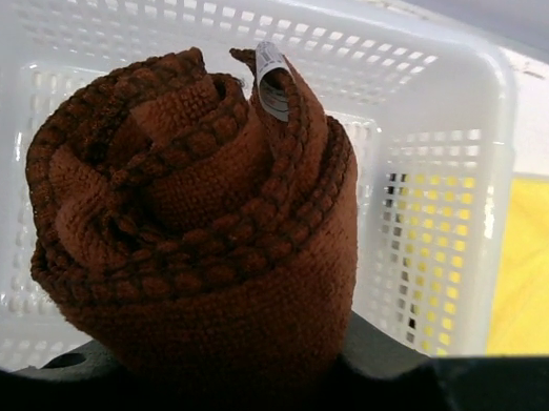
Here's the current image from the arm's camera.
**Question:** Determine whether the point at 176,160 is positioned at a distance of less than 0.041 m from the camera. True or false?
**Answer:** False

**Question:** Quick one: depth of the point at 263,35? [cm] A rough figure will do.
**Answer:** Looks like 25 cm.

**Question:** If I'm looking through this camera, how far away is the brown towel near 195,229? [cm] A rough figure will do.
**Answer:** I'd estimate 7 cm.

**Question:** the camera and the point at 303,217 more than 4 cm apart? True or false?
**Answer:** True

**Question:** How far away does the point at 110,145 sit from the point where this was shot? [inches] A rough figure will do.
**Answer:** It's about 3 in away.

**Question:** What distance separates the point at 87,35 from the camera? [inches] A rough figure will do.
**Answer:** Looks like 10 in.

